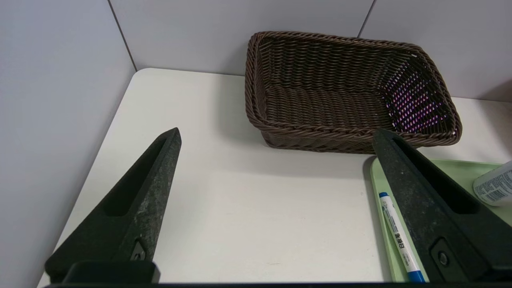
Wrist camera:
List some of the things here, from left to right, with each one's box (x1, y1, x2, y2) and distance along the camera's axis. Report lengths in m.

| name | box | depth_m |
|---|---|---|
| brown wicker basket | [245, 32, 462, 154] | 0.488 |
| green tray | [370, 159, 512, 282] | 0.420 |
| white blue marker | [379, 192, 425, 282] | 0.322 |
| white can | [473, 161, 512, 206] | 0.374 |

